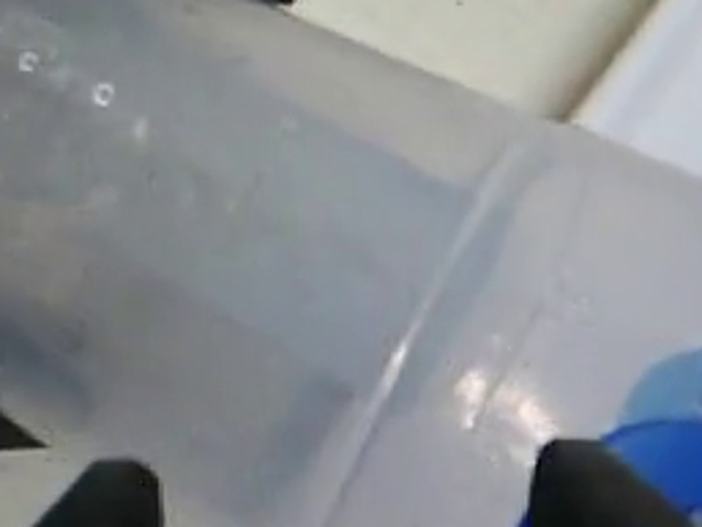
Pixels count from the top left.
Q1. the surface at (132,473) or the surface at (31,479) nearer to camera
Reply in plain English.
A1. Of the surface at (132,473) and the surface at (31,479), the camera is closer to the surface at (132,473).

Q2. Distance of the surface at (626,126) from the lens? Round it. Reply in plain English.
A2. From the viewpoint of this photo, the surface at (626,126) is 11 inches away.

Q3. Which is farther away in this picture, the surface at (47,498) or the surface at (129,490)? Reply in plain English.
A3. Of the surface at (47,498) and the surface at (129,490), the one with the larger depth is the surface at (47,498).

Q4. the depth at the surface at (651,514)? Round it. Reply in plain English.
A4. By my estimate, the surface at (651,514) is 4 inches from the camera.

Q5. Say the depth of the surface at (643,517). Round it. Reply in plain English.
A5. The surface at (643,517) is at a depth of 4 inches.

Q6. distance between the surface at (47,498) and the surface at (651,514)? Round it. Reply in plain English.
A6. The actual distance between the surface at (47,498) and the surface at (651,514) is close to 7 inches.

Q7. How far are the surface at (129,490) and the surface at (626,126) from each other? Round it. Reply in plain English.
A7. The distance of the surface at (129,490) from the surface at (626,126) is about 8 inches.

